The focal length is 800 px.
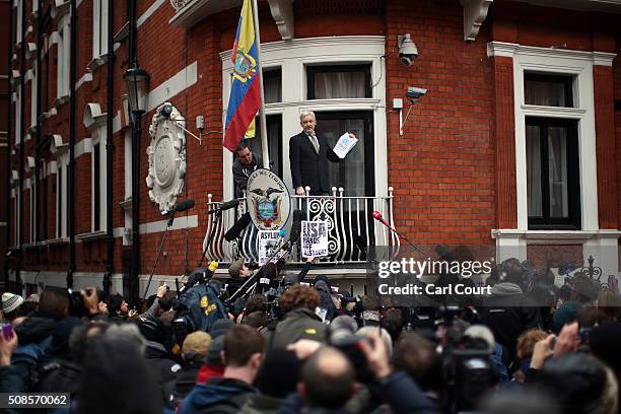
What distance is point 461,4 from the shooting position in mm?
10844

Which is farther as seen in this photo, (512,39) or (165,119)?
(165,119)

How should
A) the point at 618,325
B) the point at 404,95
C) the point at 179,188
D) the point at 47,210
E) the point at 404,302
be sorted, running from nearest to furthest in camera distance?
the point at 618,325 < the point at 404,302 < the point at 404,95 < the point at 179,188 < the point at 47,210

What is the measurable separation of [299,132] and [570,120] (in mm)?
3945

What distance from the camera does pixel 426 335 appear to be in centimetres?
408

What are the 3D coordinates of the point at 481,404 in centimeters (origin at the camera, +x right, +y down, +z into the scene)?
(64, 74, 302)

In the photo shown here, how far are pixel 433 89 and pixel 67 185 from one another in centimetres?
1276

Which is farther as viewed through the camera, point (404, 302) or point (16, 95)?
point (16, 95)

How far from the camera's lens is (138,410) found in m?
3.38

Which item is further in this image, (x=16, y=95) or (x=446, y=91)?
(x=16, y=95)

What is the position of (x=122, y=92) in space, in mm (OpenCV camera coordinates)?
(-3801, -2305, 16172)

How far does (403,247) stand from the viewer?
9.48 meters

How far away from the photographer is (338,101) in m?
10.7

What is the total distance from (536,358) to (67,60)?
1843cm

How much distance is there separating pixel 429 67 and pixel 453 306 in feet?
21.8

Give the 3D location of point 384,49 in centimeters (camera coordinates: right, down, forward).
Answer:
(99, -212, 1074)

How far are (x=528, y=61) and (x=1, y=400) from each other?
8477mm

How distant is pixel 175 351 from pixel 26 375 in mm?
1489

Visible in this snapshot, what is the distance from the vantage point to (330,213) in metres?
10.3

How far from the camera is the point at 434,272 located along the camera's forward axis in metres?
6.35

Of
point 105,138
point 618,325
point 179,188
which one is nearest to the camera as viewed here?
point 618,325

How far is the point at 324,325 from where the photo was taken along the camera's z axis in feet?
17.4

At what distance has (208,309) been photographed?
7383 millimetres
